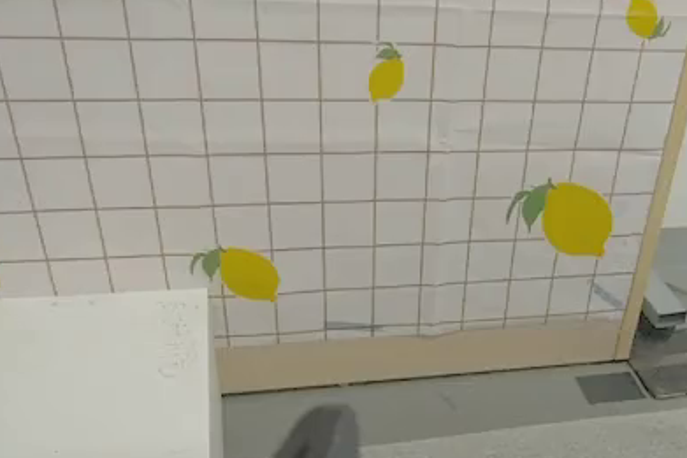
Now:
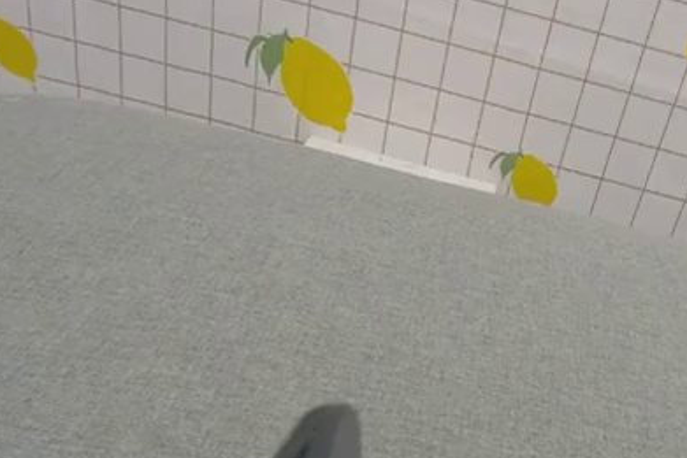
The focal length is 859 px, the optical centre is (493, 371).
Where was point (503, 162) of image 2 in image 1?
[204, 263]
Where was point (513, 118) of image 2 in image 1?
[198, 215]
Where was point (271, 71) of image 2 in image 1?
out of view
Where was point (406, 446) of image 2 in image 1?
out of view
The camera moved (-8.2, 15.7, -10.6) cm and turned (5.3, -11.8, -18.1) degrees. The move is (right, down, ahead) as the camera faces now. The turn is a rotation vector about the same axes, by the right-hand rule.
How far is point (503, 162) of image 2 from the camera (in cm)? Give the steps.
Same point in image 1: (204, 263)
Lens distortion: small
With the camera's turn undone = (204, 263) rotated by (-5.3, 11.8, 18.1) degrees = (423, 292)
Shift in y = 292 − 162 = 130 px
Pixels from centre = 292 − 371 = -79 px
Depth = (focal length × move down − pixels from centre × move ahead) / shift = (859 × 15.7 − (-79) × (-10.6)) / 130 = (13486.3 − 837.4) / 130 = 12648.9 / 130 = 97.3 cm
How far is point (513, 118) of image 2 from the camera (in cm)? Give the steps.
Same point in image 1: (198, 215)
Lens distortion: small
With the camera's turn undone = (198, 215) rotated by (-5.3, 11.8, 18.1) degrees = (432, 248)
Shift in y = 248 − 118 = 130 px
Pixels from centre = 248 − 371 = -123 px
Depth = (focal length × move down − pixels from centre × move ahead) / shift = (859 × 15.7 − (-123) × (-10.6)) / 130 = (13486.3 − 1303.8) / 130 = 12182.5 / 130 = 93.7 cm
